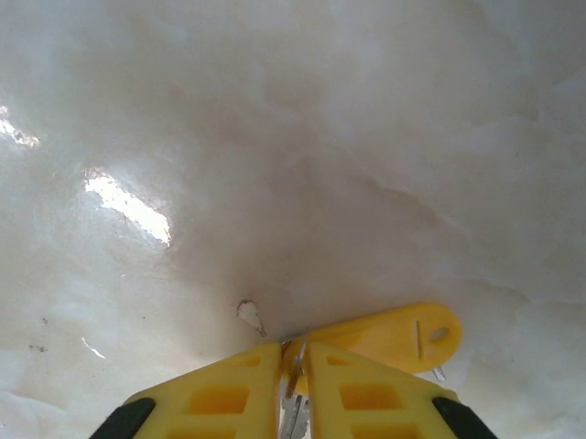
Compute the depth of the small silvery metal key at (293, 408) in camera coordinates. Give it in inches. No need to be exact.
4 inches
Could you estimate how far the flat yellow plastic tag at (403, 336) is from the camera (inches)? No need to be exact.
4 inches
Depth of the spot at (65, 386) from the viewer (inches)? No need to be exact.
4 inches
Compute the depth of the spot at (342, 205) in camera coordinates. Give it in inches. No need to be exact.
3 inches
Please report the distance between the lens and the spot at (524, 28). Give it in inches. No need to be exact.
3 inches
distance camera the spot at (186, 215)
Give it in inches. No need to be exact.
3 inches
